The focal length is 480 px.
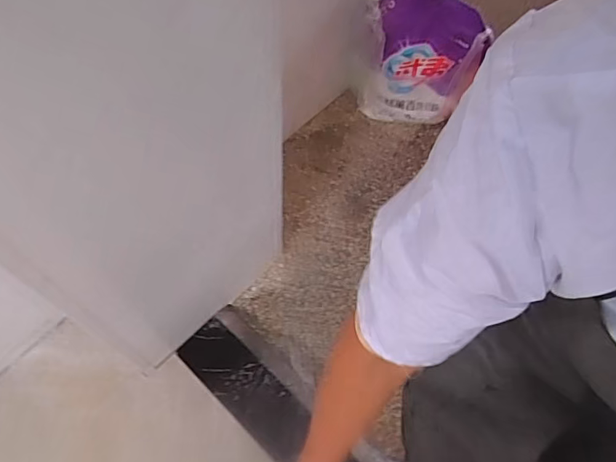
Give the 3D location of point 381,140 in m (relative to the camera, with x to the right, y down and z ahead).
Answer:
(0.250, -0.310, 1.676)

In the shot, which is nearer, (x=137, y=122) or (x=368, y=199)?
(x=137, y=122)

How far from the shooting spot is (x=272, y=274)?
1405 mm

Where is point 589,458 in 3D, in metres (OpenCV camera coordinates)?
(0.301, 0.244, 0.529)

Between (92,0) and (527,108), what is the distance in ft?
3.790

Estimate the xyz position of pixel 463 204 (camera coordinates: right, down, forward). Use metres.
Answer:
(0.081, -0.014, 0.258)

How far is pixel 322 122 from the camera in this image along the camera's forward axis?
1681 mm

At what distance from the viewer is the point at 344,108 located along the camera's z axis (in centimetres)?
171.7

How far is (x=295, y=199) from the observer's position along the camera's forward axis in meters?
1.537

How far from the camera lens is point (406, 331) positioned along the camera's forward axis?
1.179 ft

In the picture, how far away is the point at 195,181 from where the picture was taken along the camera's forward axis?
147.7cm

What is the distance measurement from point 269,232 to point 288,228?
65 mm

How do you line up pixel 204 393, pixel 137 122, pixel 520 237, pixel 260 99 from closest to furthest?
pixel 520 237 < pixel 204 393 < pixel 137 122 < pixel 260 99

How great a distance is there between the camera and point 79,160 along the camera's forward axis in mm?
1307

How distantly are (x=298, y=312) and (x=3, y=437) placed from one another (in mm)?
817

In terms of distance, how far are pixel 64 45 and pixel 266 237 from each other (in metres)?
0.730

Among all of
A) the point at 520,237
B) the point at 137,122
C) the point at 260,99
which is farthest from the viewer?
the point at 260,99

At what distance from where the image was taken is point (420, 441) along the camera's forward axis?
0.988m

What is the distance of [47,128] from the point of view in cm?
124.1

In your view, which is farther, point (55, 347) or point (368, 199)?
point (368, 199)

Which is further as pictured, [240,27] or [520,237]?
[240,27]

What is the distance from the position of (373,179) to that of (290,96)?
1.249 feet

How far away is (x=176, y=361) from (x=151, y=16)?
877 mm
